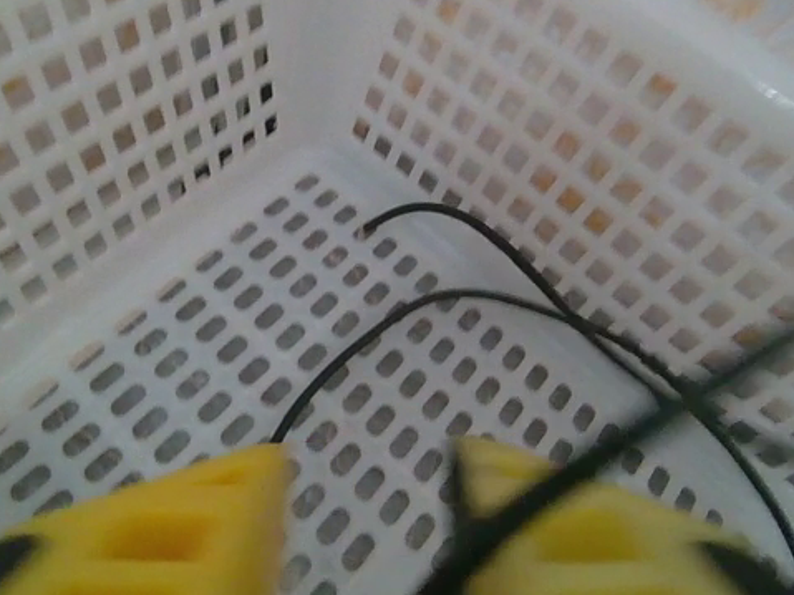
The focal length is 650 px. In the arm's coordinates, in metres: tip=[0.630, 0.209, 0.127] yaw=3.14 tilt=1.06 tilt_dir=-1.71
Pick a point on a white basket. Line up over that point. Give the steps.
White basket: at (133, 93)
Going straight down, the gripper lands at: (285, 561)
Error right in the picture ≈ -0.055 m
Error up in the picture ≈ 0.110 m
Picture right, in the arm's axes = (cos(yaw), sin(yaw)) = (cos(3.14), sin(3.14)) = (-1.000, 0.002)
Picture up, in the arm's axes = (-sin(yaw), cos(yaw)) = (-0.002, -1.000)
Move = error right × picture right + error up × picture up = -0.055 × (-1.000, 0.002) + 0.110 × (-0.002, -1.000) = (0.055, -0.110) m
Target = tip + move = (0.630, 0.209) + (0.055, -0.110) = (0.685, 0.099) m
Length of the move = √(0.055² + (-0.110)²) = 0.123 m
Lined up already (within 0.02 m)? 0.123 ≥ 0.02, so no
